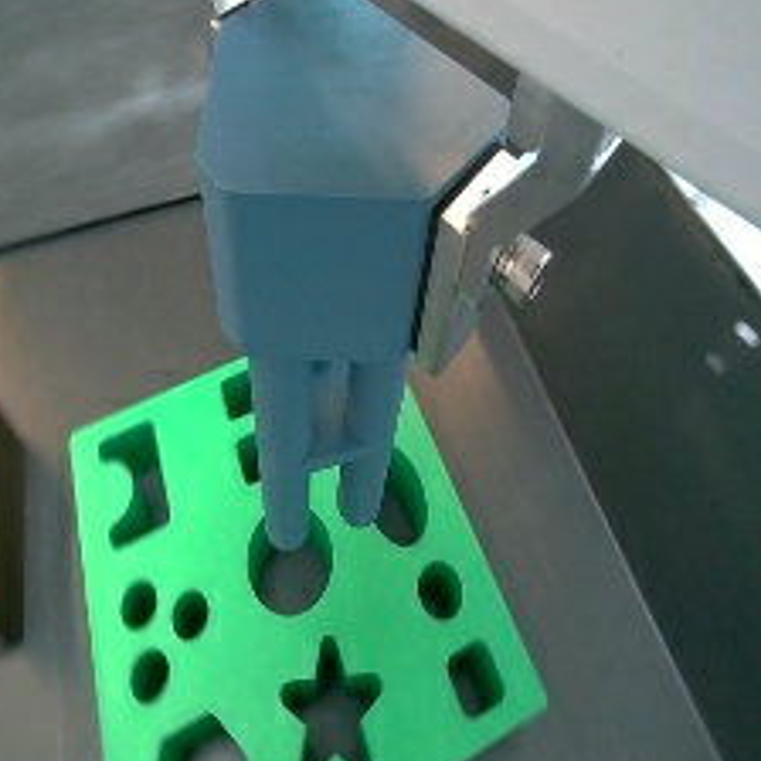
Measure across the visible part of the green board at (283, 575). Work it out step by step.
Real size ≈ 23.7 cm
Opposite edges: (90, 597), (481, 553)
Size in pixels = √((481 - 90)² + (597 - 553)²) = 393 px
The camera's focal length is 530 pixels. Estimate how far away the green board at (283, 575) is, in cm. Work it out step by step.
Depth = focal length · real size / size in pixels = 530 · 23.7 / 393 = 32.0 cm
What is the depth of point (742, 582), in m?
0.300
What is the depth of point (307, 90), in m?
0.123
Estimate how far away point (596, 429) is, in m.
0.386
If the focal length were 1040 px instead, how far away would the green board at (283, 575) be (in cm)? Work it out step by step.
Depth = focal length · real size / size in pixels = 1040 · 23.7 / 393 = 62.7 cm
